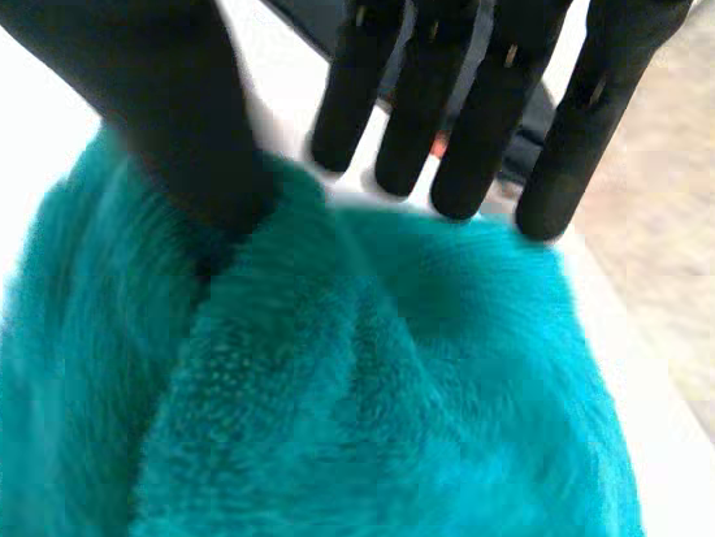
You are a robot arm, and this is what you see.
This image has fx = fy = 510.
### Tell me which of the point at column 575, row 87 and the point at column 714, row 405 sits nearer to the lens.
The point at column 575, row 87.

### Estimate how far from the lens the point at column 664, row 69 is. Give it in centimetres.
76.6 cm.

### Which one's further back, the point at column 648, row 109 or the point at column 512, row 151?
The point at column 648, row 109.

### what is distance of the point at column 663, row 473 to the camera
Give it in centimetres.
40.7 cm.

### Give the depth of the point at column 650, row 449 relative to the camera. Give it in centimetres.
42.2 cm.

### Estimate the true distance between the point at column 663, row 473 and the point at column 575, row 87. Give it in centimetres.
40.0 cm.

